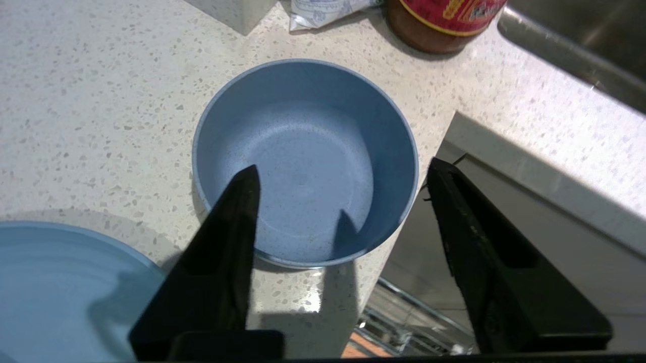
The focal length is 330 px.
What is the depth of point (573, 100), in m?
0.295
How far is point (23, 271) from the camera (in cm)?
17.6
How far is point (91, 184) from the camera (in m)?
0.210
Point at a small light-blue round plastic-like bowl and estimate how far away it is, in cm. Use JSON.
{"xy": [305, 161], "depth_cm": 22.8}
